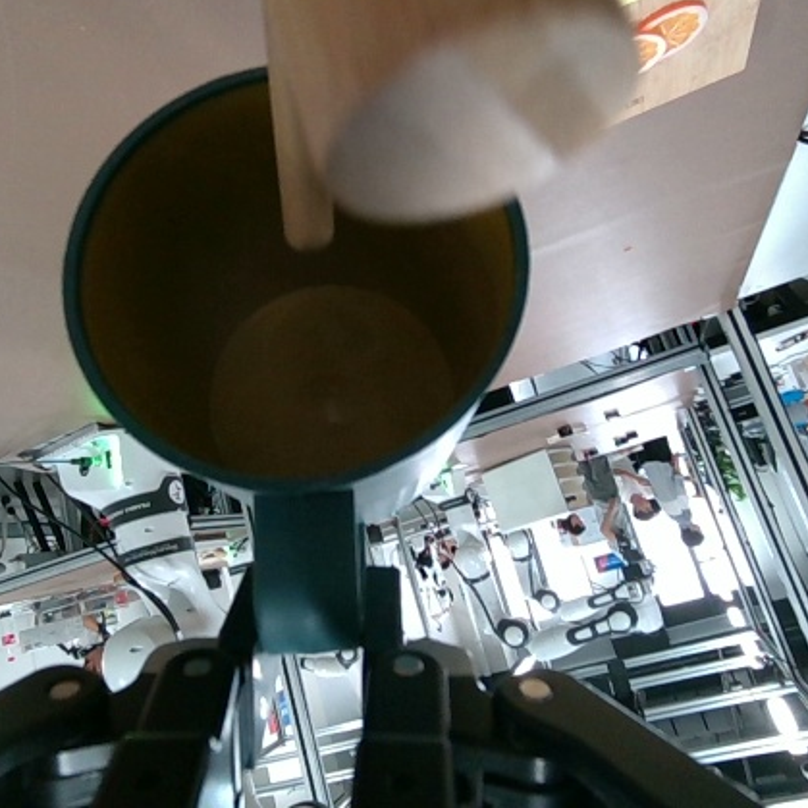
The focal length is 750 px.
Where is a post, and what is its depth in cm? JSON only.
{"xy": [421, 20], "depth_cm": 8.8}
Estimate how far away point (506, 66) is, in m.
0.09
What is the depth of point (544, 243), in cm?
91.6
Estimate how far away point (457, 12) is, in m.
0.09
